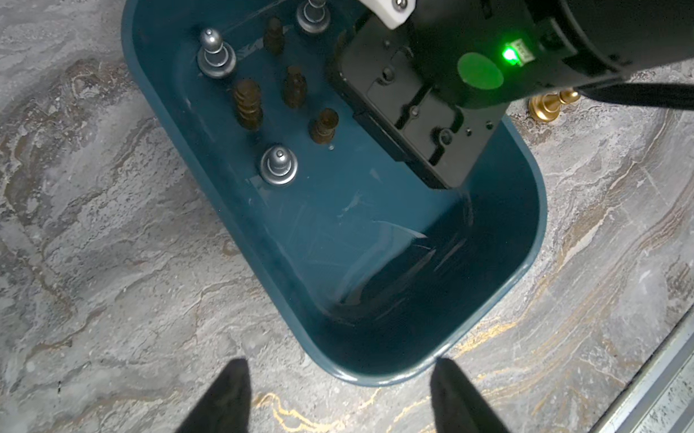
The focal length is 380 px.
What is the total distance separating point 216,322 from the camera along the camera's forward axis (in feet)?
0.79

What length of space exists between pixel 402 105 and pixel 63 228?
8.43 inches

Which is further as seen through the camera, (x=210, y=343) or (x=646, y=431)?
(x=646, y=431)

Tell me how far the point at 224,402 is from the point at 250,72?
0.21 m

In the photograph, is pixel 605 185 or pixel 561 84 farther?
pixel 605 185

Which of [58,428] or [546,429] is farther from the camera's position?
[546,429]

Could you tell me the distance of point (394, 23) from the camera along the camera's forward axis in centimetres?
12.1

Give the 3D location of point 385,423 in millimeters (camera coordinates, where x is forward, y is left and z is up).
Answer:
(258, -24, -121)

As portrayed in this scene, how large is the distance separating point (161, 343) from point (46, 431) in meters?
0.07

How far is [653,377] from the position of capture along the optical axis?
30.1 cm

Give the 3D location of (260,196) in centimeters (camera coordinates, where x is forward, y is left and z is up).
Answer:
(24.6, 5.6, 1.4)

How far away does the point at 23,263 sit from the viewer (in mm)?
221

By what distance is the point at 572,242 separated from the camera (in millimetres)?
295

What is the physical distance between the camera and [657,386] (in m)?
0.30

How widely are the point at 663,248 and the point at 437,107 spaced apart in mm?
288

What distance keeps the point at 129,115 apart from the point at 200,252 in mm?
94

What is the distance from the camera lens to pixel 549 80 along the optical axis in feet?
0.34

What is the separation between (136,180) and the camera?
0.23m

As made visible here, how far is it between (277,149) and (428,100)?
0.414 feet

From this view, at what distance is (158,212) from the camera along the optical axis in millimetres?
237

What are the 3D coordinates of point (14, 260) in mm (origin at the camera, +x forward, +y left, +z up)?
(220, 191, -23)

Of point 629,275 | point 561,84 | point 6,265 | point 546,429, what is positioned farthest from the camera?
point 629,275

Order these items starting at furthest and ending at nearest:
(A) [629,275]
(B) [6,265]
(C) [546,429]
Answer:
(A) [629,275], (C) [546,429], (B) [6,265]
